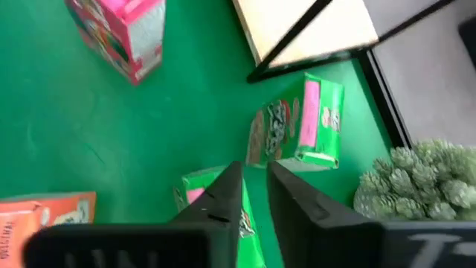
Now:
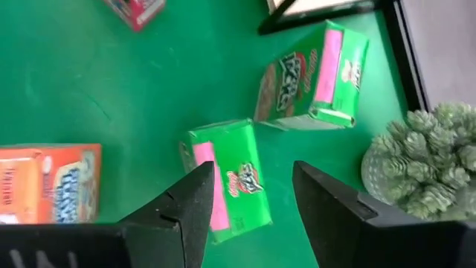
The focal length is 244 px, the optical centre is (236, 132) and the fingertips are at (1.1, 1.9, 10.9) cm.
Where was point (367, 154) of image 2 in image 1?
[358, 192]
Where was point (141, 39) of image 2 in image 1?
[139, 91]
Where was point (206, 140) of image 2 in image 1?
[199, 185]
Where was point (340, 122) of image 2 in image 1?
[325, 164]
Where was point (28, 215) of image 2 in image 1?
out of view
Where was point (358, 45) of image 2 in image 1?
[334, 94]
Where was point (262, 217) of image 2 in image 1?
[256, 260]
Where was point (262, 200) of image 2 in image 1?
[255, 244]
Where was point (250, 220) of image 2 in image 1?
[245, 263]
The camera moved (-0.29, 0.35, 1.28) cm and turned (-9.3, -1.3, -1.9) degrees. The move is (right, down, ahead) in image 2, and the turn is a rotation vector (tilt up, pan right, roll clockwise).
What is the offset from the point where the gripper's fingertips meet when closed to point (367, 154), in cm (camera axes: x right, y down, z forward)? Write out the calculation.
Match in image 1: (358, 192)
Lens distortion: small
Corrected for the turn = (358, 192) rotated by (9.3, 1.3, 1.9) degrees = (360, 156)
Shift in x = 360 - 367 = -7 px, too small to triangulate
Depth by eye: about 30.7 cm
Right of the camera = (x - centre x) * depth / focal length = (367 - 236) * 30.7 / 244 = 16.5 cm
Down from the camera = (y - centre y) * depth / focal length = (154 - 132) * 30.7 / 244 = 2.8 cm
From the fingertips = (right, down, depth) - fingertips = (16.5, 2.8, 30.7) - (1.1, 1.9, 10.9) = (15.4, 0.9, 19.8) cm
Would closing now pinch that exact spot? no
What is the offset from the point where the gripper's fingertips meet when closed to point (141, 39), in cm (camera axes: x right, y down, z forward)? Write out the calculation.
Match in image 1: (139, 91)
Lens distortion: small
Corrected for the turn = (139, 91) rotated by (9.3, 1.3, 1.9) degrees = (143, 46)
Shift in y = 46 - 39 = 7 px, too small to triangulate
Depth by eye: about 25.4 cm
Right of the camera: about -10.0 cm
Down from the camera: about -9.8 cm
From the fingertips = (right, down, depth) - fingertips = (-10.0, -9.8, 25.4) - (1.1, 1.9, 10.9) = (-11.1, -11.7, 14.5) cm
Would closing now pinch that exact spot? no
